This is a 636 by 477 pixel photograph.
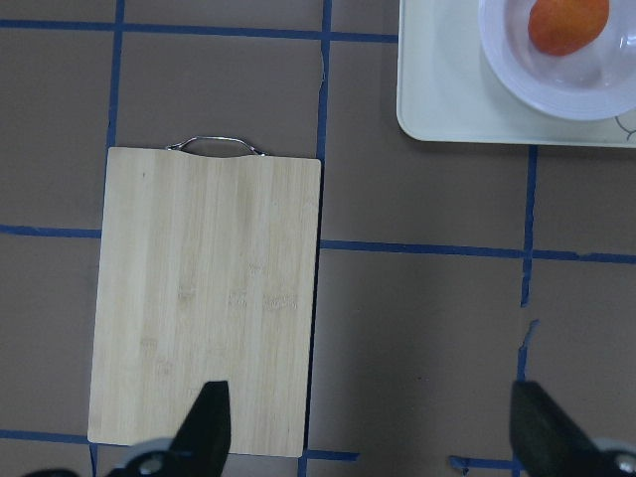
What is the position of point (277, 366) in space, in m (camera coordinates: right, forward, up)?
(-0.048, 0.518, -0.142)

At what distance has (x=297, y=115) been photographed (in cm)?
52.8

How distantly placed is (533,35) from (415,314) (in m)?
0.330

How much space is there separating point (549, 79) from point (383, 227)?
252mm

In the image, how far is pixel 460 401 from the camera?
518 mm

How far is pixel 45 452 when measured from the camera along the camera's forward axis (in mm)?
530

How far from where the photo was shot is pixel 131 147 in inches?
20.83

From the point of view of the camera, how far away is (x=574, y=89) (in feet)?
1.710

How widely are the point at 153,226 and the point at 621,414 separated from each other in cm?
56.5

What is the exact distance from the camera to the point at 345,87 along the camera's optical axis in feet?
1.730

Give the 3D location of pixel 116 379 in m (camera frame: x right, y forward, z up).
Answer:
(-0.231, 0.522, -0.157)

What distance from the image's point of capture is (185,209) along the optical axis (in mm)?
523

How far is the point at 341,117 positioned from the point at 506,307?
0.931 feet

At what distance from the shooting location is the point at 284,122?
528 mm

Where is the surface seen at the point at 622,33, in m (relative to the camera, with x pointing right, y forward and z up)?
(0.344, 0.521, 0.236)

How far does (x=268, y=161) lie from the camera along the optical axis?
1.718 ft

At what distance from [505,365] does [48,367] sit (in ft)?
1.710

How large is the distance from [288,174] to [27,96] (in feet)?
1.047
